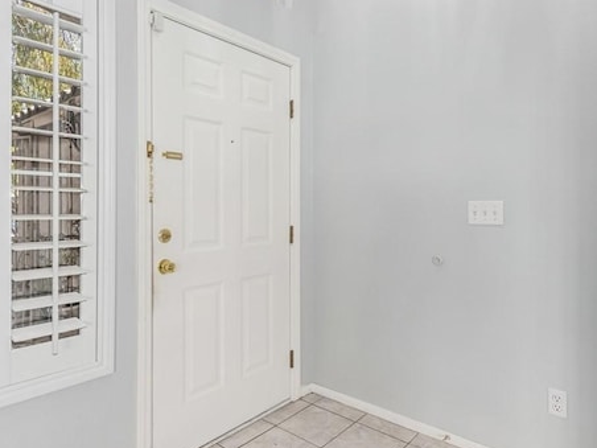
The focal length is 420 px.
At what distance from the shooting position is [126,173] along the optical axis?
1.67 m

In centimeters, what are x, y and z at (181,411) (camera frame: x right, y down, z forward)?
(-53, 85, 194)

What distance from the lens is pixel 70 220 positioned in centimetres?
152

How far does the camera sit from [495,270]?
6.34 ft

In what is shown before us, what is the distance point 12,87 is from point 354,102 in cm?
165

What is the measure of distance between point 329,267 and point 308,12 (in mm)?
1572

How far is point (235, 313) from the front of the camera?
219cm

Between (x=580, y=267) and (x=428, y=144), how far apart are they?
33.5 inches

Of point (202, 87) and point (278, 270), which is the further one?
point (278, 270)

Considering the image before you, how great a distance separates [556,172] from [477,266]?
0.53 m

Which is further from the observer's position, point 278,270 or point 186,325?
point 278,270

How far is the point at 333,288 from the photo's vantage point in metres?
2.55

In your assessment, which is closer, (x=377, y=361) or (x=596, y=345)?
(x=596, y=345)

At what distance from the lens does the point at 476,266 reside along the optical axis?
6.51 ft

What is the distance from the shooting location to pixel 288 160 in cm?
245

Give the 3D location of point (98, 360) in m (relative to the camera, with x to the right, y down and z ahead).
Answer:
(-0.76, 0.52, 1.61)

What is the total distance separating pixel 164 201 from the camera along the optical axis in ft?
6.03

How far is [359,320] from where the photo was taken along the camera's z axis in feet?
7.98

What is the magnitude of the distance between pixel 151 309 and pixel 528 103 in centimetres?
185

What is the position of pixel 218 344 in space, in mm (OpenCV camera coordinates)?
(-399, 597, 2109)

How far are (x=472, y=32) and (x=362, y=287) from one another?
1417mm
